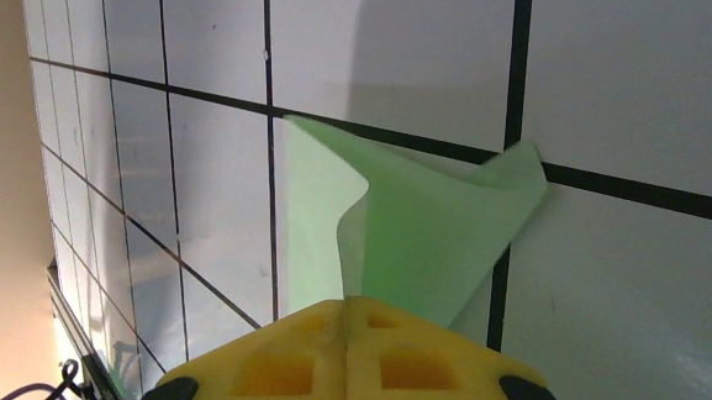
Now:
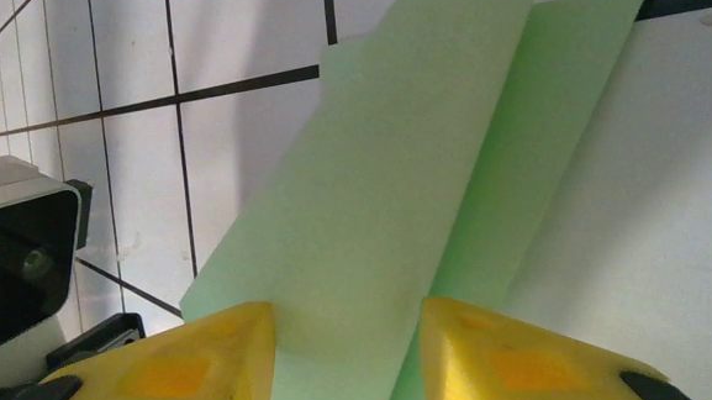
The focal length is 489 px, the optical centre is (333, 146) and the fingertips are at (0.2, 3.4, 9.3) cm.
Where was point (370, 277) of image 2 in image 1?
out of view
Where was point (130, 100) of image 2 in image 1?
[204, 87]
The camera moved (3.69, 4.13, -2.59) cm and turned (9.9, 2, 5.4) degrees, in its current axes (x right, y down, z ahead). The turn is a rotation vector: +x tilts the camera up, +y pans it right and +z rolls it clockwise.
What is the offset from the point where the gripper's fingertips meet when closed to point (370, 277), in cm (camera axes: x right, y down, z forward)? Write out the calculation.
In image 1: out of view, so can't triangulate
Depth: about 8.9 cm
Right of the camera = (x - centre x) * depth / focal length = (370 - 333) * 8.9 / 489 = 0.7 cm
Down from the camera = (y - centre y) * depth / focal length = (277 - 146) * 8.9 / 489 = 2.4 cm
Offset = (right, down, depth) - fingertips = (0.7, 2.4, 8.9) - (0.2, 3.4, 9.3) = (0.5, -1.0, -0.4) cm
Would the fingertips close on that exact spot? maybe
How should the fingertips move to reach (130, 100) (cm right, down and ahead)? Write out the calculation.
In image 1: (204, 87)
Lens distortion: small
Without the rotation = (204, 87) rotated by (-9.9, -2, -5.4) degrees = (185, 185)
Disparity in y = 185 - 100 = 85 px
Pixels from centre = 185 - 146 = 39 px
Depth = (focal length * move down - pixels from centre * move ahead) / disparity = (489 * 4.13 - 39 * (-2.59)) / 85 = (2019.57 - (-101.01)) / 85 = 2120.58 / 85 = 24.9 cm
Right of the camera = (x - centre x) * depth / focal length = (130 - 333) * 24.9 / 489 = -10.3 cm
Down from the camera = (y - centre y) * depth / focal length = (100 - 146) * 24.9 / 489 = -2.3 cm
Offset = (right, down, depth) - fingertips = (-10.3, -2.3, 24.9) - (0.2, 3.4, 9.3) = (-10.5, -5.7, 15.6) cm
Would the fingertips close on that exact spot? no
